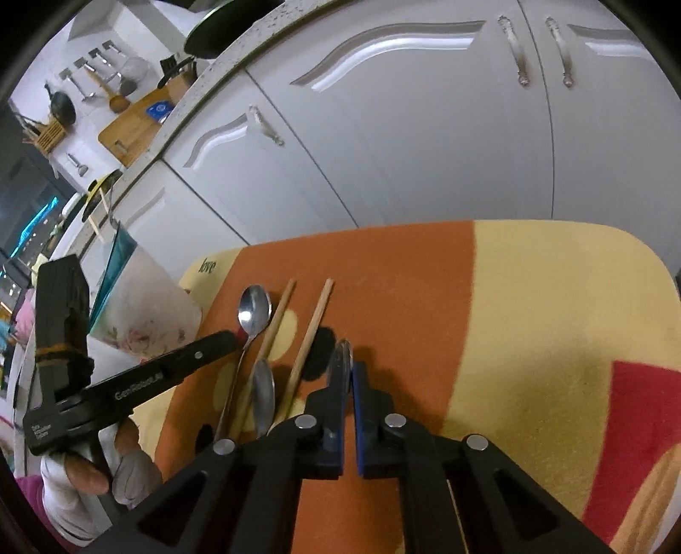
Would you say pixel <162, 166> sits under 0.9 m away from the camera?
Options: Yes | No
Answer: Yes
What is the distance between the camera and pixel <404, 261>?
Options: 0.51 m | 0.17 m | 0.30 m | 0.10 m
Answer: 0.17 m
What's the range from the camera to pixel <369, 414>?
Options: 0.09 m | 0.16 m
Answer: 0.09 m
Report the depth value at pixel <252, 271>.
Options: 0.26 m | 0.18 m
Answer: 0.26 m
